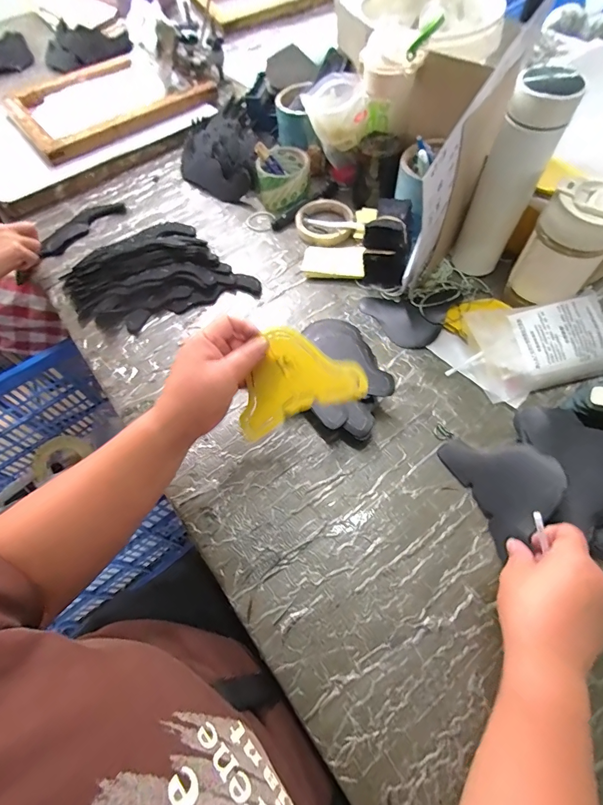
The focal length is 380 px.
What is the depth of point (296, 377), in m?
0.36
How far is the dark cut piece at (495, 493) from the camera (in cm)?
39.1
